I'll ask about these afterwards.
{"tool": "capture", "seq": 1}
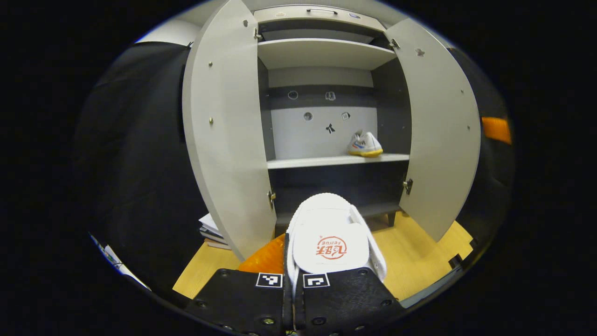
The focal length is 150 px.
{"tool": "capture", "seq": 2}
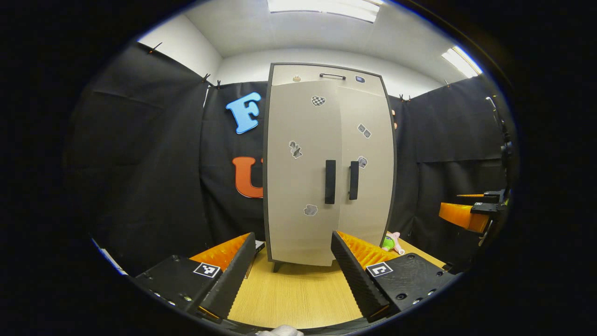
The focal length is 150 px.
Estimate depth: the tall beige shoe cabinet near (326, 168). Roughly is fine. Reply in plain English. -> The tall beige shoe cabinet near (326, 168) appears at a camera distance of 41cm.
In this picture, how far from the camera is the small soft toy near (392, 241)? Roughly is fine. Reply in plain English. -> From the lens, the small soft toy near (392, 241) is about 61cm away.
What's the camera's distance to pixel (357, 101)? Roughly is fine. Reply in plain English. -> Relative to the camera, pixel (357, 101) sits at a depth of 44cm.
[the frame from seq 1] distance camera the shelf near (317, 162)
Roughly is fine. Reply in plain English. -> From where the picture was taken, the shelf near (317, 162) is about 42cm away.
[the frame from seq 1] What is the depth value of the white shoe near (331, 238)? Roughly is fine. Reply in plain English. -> The distance from the camera to the white shoe near (331, 238) is 11cm.
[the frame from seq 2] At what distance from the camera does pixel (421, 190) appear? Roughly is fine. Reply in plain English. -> Pixel (421, 190) is at a depth of 99cm.
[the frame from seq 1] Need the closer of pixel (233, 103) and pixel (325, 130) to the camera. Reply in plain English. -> Between pixel (325, 130) and pixel (233, 103), the nearer to the camera turns out to be pixel (233, 103).
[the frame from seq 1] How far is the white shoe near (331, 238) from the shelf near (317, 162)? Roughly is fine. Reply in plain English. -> The Euclidean distance from the white shoe near (331, 238) to the shelf near (317, 162) measures 33cm.
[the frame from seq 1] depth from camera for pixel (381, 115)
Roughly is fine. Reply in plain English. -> Pixel (381, 115) lies at roughly 53cm from the camera.
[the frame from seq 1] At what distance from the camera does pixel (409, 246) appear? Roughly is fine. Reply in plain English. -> The estimated depth of pixel (409, 246) from the camera is 34cm.
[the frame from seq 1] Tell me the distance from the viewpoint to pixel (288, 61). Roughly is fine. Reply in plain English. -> The camera is separated from pixel (288, 61) by 44cm.
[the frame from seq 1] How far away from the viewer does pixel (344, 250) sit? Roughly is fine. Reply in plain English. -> Pixel (344, 250) has a depth from the camera of 9cm.
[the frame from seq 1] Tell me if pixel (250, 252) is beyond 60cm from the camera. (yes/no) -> No
